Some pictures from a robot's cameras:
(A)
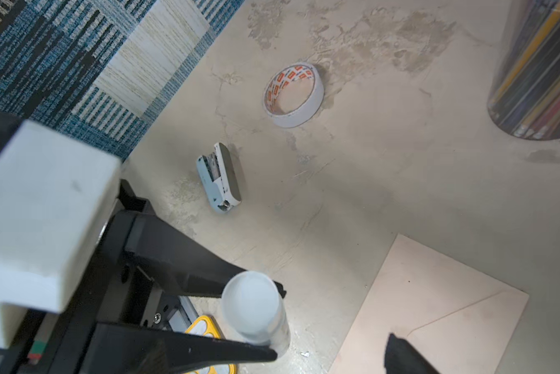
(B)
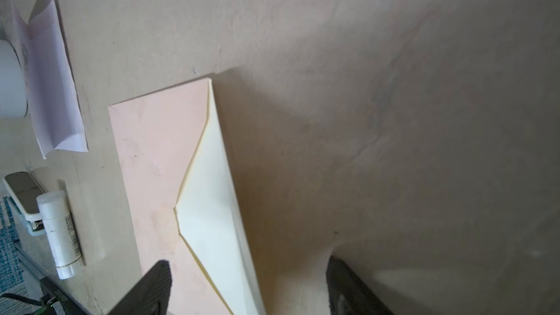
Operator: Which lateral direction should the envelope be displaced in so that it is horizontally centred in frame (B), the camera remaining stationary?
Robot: right
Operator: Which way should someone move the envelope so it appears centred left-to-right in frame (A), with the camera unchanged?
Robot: left
